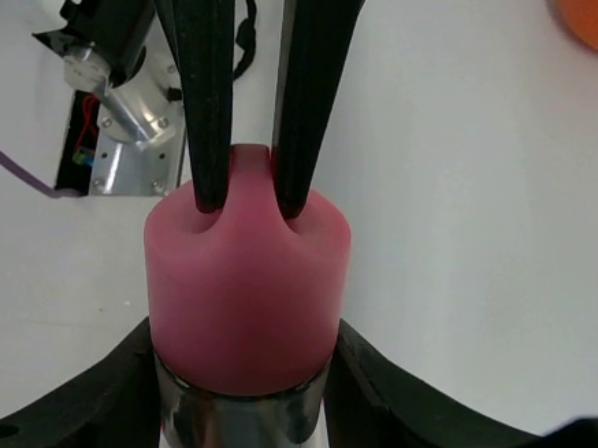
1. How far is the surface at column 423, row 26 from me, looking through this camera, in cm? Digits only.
52.6
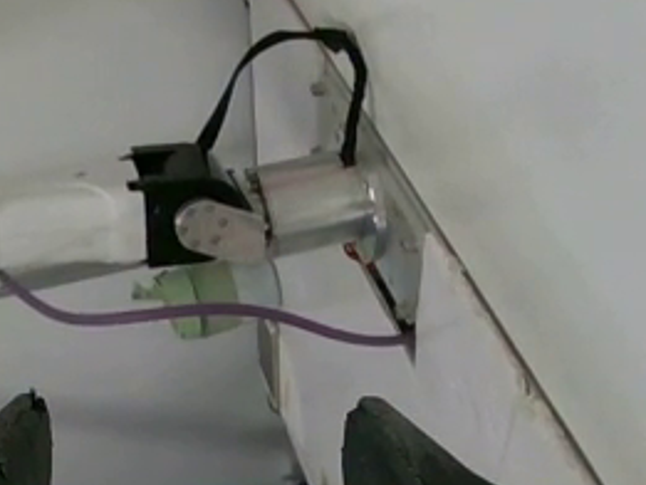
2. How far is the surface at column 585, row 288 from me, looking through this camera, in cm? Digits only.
43.8
